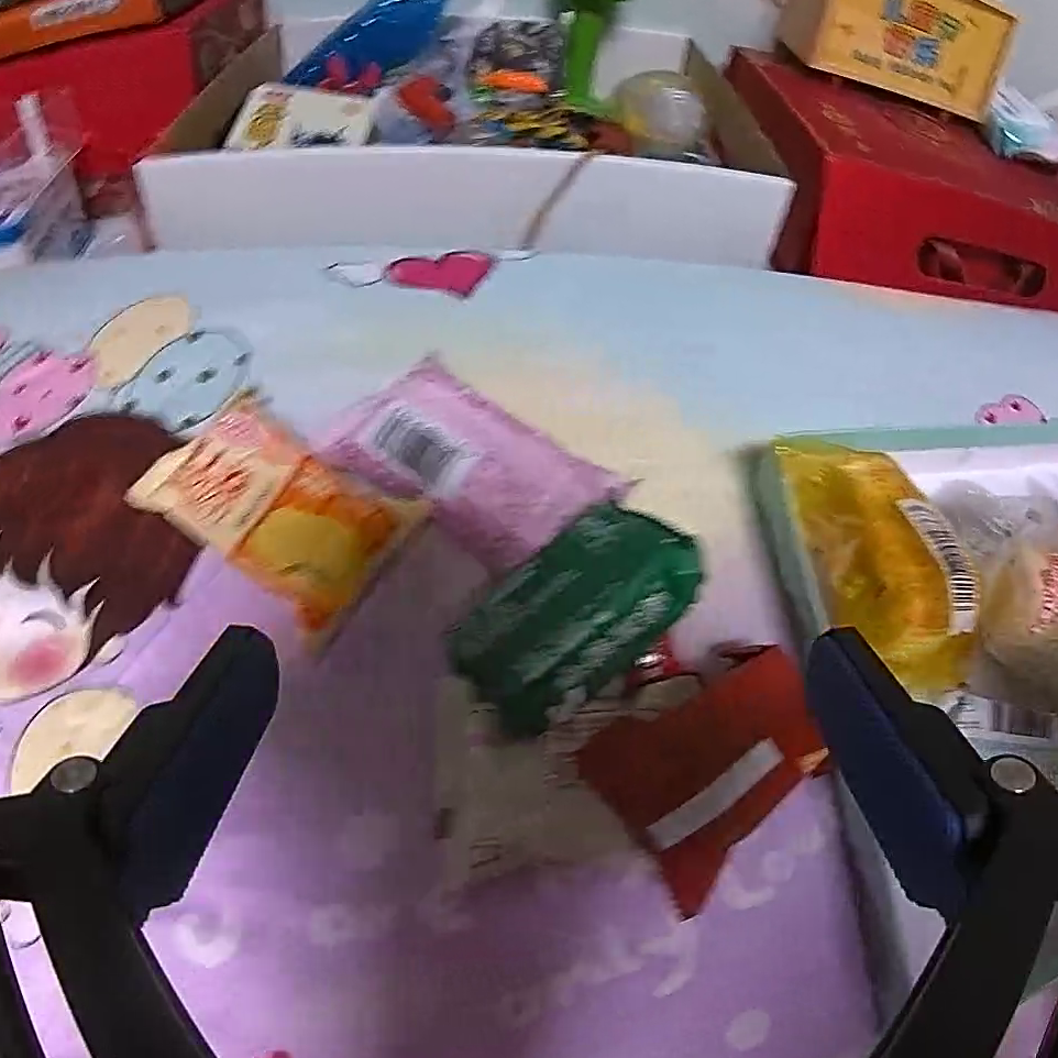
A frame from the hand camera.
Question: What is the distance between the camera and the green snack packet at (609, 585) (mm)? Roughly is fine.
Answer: From the lens, the green snack packet at (609, 585) is about 189 mm away.

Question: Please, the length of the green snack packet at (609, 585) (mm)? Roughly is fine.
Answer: In real life, the green snack packet at (609, 585) is about 73 mm long.

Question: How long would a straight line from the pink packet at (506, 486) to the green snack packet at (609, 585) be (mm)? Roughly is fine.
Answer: The green snack packet at (609, 585) lies at a distance from the pink packet at (506, 486) of about 53 mm.

